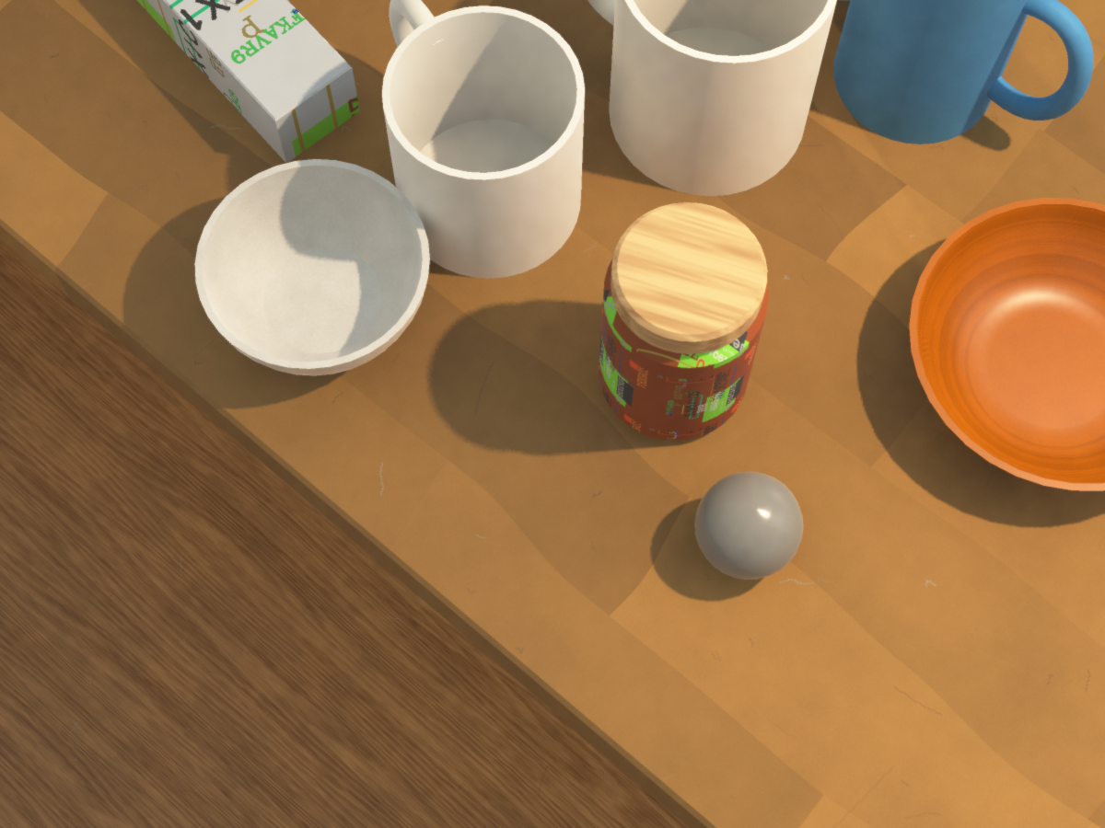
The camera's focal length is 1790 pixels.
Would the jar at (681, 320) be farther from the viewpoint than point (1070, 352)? No.
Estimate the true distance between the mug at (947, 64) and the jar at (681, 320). They're about 0.182 metres apart.
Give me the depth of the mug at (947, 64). The mug at (947, 64) sits about 0.742 metres away.
